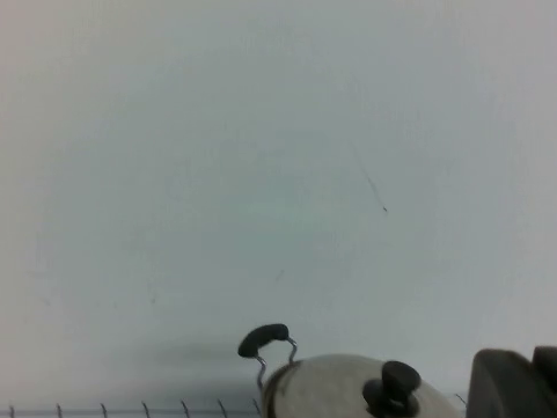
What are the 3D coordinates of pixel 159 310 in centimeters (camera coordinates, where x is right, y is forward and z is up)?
(-12.9, 74.9, -11.0)

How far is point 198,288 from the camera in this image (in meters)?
0.756

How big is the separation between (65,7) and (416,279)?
0.511m

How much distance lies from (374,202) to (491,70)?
0.611 ft

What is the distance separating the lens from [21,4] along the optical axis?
0.571 metres

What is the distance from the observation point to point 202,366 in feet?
2.635

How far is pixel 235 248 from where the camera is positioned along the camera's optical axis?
0.750 metres

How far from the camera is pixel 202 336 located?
30.89 inches

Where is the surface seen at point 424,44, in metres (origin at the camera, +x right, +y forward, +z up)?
(0.148, 0.724, 0.167)

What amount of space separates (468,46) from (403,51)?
0.075 m

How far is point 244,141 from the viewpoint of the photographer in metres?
0.700

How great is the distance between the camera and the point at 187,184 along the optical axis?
696 mm

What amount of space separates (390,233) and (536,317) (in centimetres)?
29.4

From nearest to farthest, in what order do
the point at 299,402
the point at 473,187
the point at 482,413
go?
the point at 482,413
the point at 299,402
the point at 473,187

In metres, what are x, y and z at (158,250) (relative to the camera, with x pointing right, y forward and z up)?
(-0.124, 0.717, -0.043)

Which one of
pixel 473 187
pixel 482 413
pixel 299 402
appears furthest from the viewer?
pixel 473 187

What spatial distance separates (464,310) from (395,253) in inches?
6.16

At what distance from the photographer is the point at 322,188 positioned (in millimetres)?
756

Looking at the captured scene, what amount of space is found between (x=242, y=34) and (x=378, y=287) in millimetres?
356

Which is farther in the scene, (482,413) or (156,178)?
(156,178)

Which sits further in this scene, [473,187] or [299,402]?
[473,187]

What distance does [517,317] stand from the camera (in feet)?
3.140
